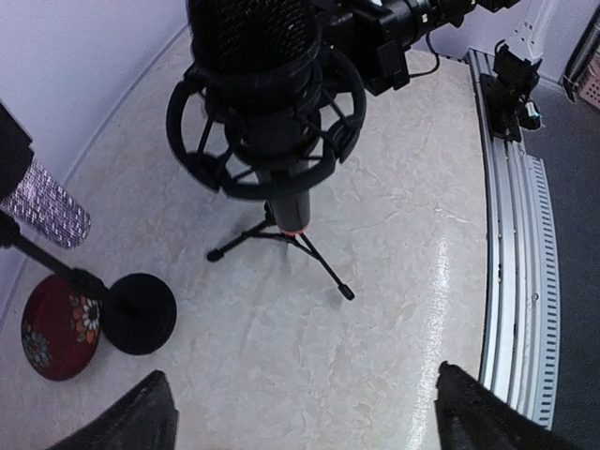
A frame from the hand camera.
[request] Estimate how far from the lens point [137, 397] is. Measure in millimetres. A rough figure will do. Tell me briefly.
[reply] The camera is 75 millimeters from point [137, 397].
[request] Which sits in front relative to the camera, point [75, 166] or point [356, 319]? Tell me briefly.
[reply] Point [356, 319] is nearer.
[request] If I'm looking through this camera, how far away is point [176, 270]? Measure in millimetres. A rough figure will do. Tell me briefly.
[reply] Roughly 423 millimeters from the viewpoint.
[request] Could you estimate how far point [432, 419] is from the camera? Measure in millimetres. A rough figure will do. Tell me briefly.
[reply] Somewhere near 329 millimeters.
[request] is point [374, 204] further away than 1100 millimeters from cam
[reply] no
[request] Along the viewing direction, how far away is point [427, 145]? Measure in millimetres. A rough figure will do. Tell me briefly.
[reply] It's roughly 518 millimeters from the lens.
